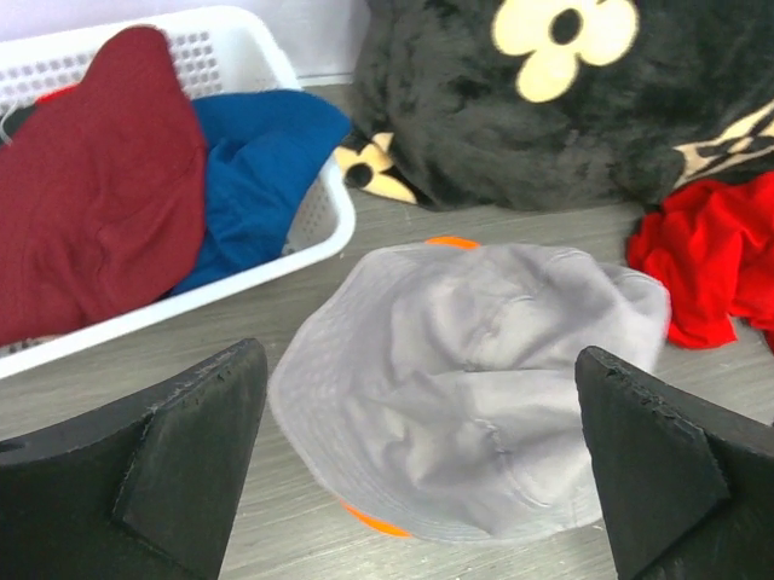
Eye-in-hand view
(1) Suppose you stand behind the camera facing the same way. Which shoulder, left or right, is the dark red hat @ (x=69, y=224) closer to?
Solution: Left
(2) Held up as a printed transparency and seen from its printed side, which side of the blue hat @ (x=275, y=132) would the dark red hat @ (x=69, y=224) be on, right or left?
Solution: Left
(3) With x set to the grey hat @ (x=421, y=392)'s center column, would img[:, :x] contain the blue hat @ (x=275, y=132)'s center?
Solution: Yes
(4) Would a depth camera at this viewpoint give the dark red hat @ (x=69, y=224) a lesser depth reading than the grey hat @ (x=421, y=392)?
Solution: No
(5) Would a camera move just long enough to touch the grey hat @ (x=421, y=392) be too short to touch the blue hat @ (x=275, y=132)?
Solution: Yes
